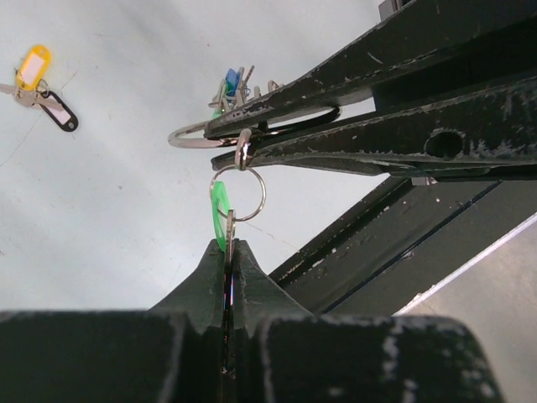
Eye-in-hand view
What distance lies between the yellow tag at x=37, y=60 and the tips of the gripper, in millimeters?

approx. 337 mm

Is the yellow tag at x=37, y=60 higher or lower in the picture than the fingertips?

higher

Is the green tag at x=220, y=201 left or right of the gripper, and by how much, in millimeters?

left: 3 mm

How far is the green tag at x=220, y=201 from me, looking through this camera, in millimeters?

approx. 126 mm

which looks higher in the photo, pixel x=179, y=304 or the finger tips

the finger tips

